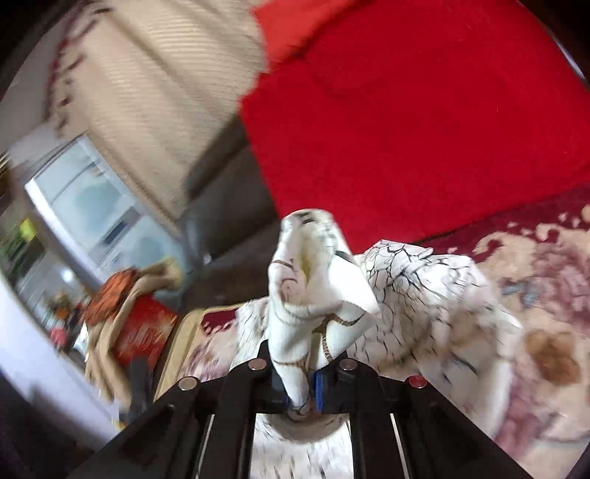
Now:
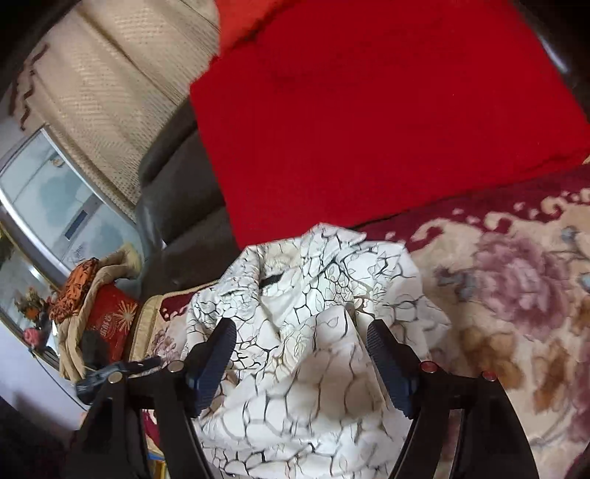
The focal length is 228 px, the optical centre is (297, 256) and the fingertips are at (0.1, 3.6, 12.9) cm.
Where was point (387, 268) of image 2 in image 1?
[459, 278]
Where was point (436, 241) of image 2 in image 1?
[497, 253]
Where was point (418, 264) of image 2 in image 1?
[485, 274]
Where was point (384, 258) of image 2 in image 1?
[455, 268]
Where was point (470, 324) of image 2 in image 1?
[535, 327]
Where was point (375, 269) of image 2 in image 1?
[448, 279]
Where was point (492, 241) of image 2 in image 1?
[545, 250]
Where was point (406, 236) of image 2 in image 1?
[468, 250]
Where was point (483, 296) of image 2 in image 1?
[544, 301]
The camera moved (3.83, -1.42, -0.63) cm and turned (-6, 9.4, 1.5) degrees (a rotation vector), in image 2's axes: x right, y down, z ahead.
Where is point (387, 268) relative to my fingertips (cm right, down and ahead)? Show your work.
Match in image 1: (459, 278)
Lens distortion: too large to triangulate
Estimated depth ≈ 19.9 cm
Right of the camera ≈ 8.3 cm
Down from the camera ≈ 1.1 cm
Offset = (right, down, depth) − fingertips = (8.3, 1.1, 19.9) − (0.1, 3.6, 12.9) = (8.2, -2.5, 7.0) cm
Would the fingertips close on that exact spot? no
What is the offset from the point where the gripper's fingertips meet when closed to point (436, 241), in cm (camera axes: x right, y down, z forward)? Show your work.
Match in image 1: (497, 253)
Lens distortion: significant, but it mostly cancels in the depth
Corrected for the turn = (497, 253) rotated by (6, -9.4, -1.5) degrees = (439, 226)
Disparity in y = 226 − 241 = -15 px
Pixels from centre = 226 − 256 = -30 px
Depth = (focal length × move down − pixels from centre × move ahead) ÷ disparity = (228 × (-1.42) − (-30) × (-0.63)) ÷ (-15) = (-323.76 − 18.9) ÷ (-15) = -342.66 ÷ (-15) = 22.8 cm
Right of the camera ≈ 16.1 cm
Down from the camera ≈ -1.8 cm
Offset = (right, down, depth) − fingertips = (16.1, -1.8, 22.8) − (0.1, 3.6, 12.9) = (16.0, -5.4, 9.9) cm
Would the fingertips close on that exact spot? no
